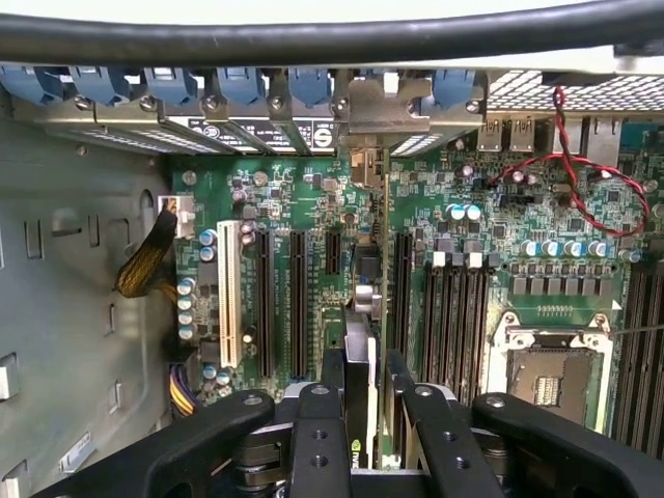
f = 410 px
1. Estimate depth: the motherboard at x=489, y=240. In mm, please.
242
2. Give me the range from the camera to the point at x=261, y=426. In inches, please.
3.9
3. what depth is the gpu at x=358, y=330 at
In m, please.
0.152
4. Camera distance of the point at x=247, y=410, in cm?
9.9
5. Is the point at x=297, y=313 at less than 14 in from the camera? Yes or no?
yes
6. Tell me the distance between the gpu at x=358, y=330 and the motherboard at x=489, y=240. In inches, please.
5.1
